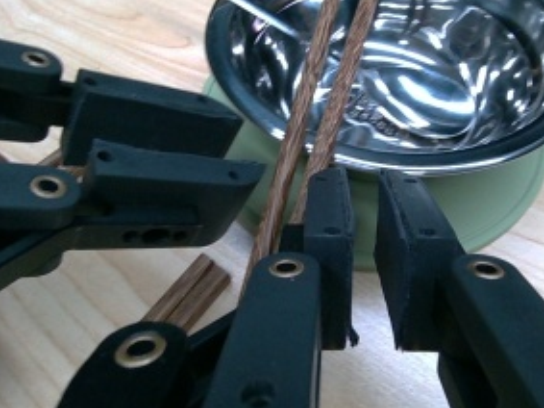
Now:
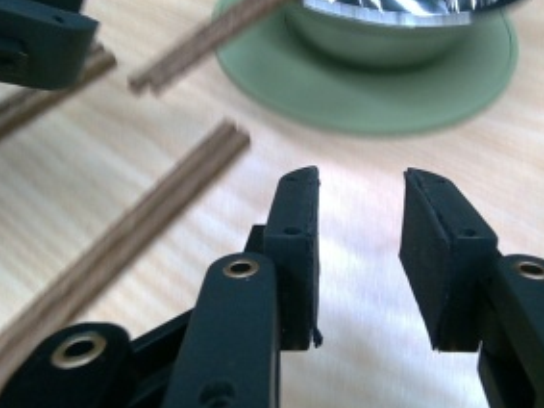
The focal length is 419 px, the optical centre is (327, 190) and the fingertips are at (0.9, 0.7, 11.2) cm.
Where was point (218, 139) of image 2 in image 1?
[199, 272]
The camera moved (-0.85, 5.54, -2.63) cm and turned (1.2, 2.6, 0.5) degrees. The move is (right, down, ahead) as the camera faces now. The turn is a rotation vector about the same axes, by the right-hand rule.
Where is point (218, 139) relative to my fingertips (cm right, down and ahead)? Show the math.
Match in image 1: (199, 272)
Lens distortion: small
Without the rotation = (199, 272) rotated by (-1.2, -2.6, -0.5) degrees = (178, 284)
Shift in y = 284 - 139 = 145 px
Pixels from centre = 284 - 190 = 94 px
Depth = (focal length × move down - pixels from centre × move ahead) / shift = (419 × 5.54 - 94 × (-2.63)) / 145 = (2321.26 - (-247.22)) / 145 = 2568.48 / 145 = 17.7 cm
Right of the camera = (x - centre x) × depth / focal length = (218 - 327) × 17.7 / 419 = -4.6 cm
Down from the camera = (y - centre y) × depth / focal length = (139 - 190) × 17.7 / 419 = -2.2 cm
From the fingertips = (right, down, depth) - fingertips = (-4.6, -2.2, 17.7) - (0.9, 0.7, 11.2) = (-5.5, -2.9, 6.5) cm
Is that point where the fingertips would close? no
